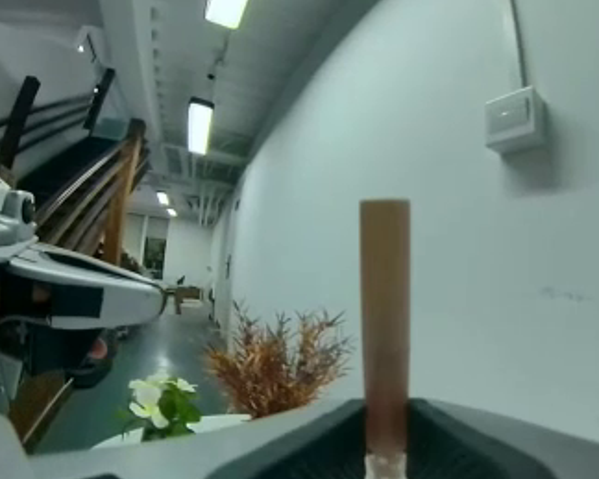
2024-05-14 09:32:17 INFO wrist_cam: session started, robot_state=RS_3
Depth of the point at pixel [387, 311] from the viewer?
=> 84 millimeters.
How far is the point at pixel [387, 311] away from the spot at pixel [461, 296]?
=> 412 millimeters.
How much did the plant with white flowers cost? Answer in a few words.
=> Can't tell from the photo.
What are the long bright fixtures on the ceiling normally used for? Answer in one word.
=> Lighting
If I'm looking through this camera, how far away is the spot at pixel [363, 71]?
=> 928 millimeters.
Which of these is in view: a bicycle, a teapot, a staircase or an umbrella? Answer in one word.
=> Staircase
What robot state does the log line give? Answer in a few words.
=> RS_3
